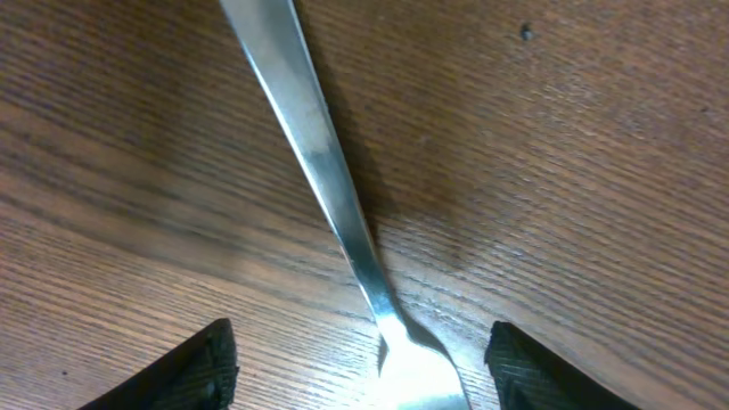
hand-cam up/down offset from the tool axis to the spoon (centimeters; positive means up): -3
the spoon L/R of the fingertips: right
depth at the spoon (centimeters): 12
